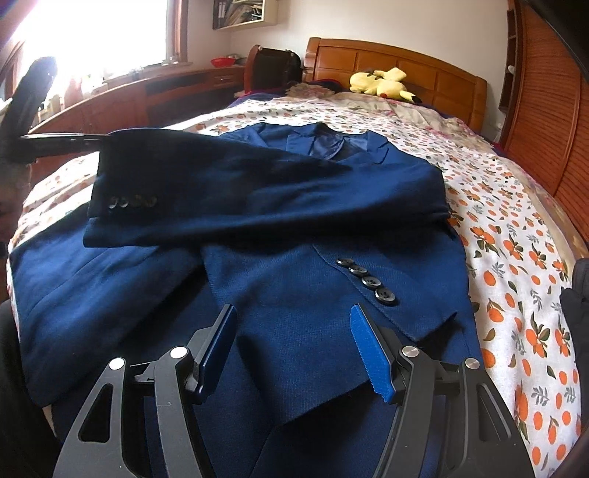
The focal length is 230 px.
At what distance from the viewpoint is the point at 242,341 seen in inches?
4.76

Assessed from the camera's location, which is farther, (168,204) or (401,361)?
(168,204)

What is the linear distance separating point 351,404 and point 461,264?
0.171 metres

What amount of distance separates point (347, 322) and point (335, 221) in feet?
0.324

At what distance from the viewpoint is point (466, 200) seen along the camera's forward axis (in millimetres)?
325

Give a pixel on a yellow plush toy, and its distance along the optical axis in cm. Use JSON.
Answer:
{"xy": [383, 85], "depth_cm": 115.0}

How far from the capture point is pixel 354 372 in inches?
3.91

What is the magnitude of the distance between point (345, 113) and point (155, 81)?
1113mm

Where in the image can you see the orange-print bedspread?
(515, 239)

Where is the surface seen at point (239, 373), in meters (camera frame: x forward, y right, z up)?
(0.109, -0.030, -0.068)

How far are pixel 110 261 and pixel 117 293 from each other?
2.67 inches

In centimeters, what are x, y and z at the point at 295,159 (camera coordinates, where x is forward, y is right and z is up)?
(25.6, 0.0, 10.9)

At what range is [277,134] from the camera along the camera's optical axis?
0.468m

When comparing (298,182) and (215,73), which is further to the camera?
(215,73)

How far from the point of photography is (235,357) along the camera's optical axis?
0.379 ft

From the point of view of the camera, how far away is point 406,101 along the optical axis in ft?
3.698

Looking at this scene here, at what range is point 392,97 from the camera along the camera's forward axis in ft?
3.793

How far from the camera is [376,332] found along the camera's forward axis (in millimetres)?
84

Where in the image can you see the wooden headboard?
(423,70)

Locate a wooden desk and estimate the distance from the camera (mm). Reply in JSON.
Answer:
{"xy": [147, 96], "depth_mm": 857}

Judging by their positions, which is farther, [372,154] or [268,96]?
[268,96]

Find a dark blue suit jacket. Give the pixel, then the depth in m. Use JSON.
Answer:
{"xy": [294, 331], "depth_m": 0.125}
